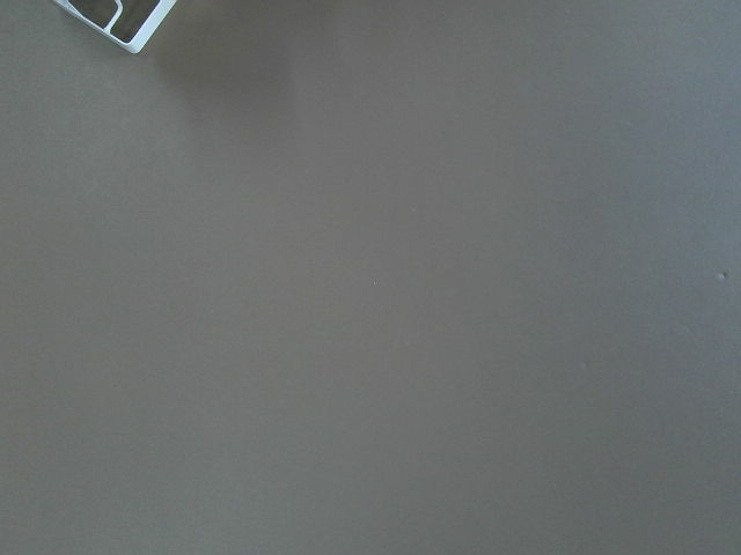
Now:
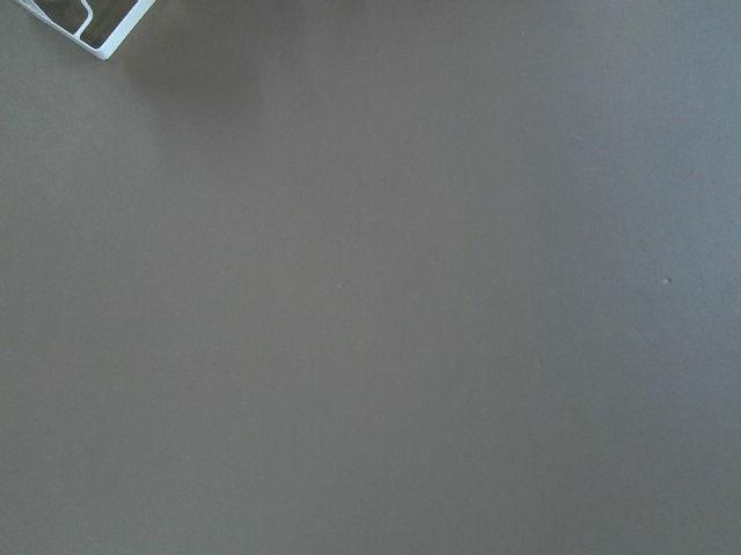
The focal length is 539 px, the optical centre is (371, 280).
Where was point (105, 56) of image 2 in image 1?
[136, 50]
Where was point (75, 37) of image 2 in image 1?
[106, 31]
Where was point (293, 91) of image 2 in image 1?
[325, 81]
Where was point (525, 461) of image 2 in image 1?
[567, 465]
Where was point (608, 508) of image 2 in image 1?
[655, 514]
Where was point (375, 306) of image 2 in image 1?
[411, 304]
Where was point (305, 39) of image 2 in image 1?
[337, 26]
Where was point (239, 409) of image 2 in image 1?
[274, 408]
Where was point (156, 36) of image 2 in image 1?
[186, 27]
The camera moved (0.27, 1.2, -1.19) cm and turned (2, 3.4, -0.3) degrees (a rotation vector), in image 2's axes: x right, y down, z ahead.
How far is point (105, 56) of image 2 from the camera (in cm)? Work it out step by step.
Match in image 1: (136, 50)
Lens distortion: small
Without the rotation = (136, 50) rotated by (-2, -3.4, 0.3) degrees = (102, 65)
Disparity in y = 65 − 56 = 9 px, too small to triangulate
Estimated depth ≈ 43.5 cm
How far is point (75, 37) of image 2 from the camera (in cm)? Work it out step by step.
Match in image 1: (106, 31)
Lens distortion: small
Without the rotation = (106, 31) rotated by (-2, -3.4, 0.3) degrees = (71, 45)
Disparity in y = 45 − 37 = 8 px, too small to triangulate
Estimated depth ≈ 42.3 cm
